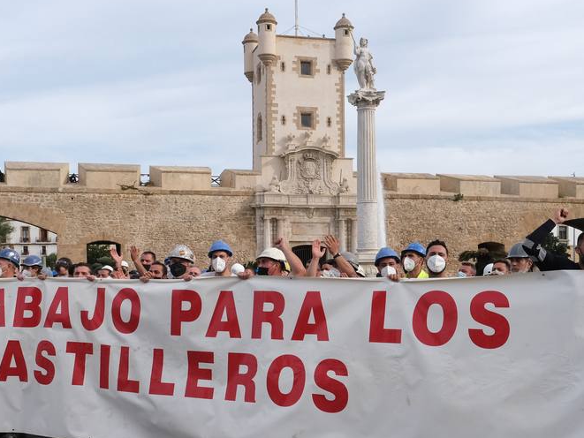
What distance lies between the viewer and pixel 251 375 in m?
6.03

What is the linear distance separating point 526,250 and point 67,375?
13.6ft

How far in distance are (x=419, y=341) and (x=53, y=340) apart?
352cm

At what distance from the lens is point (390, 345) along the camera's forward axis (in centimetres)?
554

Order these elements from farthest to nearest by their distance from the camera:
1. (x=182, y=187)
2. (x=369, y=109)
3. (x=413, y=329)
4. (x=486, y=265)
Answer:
(x=182, y=187), (x=369, y=109), (x=486, y=265), (x=413, y=329)

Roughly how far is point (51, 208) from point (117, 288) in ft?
92.7

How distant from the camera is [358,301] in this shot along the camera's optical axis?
573 cm

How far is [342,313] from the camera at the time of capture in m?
5.77

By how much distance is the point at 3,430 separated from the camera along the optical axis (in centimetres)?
713

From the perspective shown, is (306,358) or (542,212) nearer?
(306,358)

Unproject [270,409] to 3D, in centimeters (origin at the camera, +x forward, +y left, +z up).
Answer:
(587, 16, -147)

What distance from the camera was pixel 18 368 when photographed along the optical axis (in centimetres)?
717

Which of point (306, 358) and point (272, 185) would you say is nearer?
point (306, 358)

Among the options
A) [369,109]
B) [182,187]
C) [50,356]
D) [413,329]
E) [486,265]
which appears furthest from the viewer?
[182,187]

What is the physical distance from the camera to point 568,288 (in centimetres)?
506

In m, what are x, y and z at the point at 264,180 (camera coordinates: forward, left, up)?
(36.48, 1.27, 1.78)

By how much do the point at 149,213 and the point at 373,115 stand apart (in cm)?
1312

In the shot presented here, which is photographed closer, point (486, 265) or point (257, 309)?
point (257, 309)

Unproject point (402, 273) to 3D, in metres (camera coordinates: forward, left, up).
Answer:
(10.13, -1.46, -0.72)

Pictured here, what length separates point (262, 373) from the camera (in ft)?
19.6

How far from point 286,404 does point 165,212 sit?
29942 millimetres

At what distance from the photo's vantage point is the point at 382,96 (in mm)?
25350

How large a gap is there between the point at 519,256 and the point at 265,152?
122ft
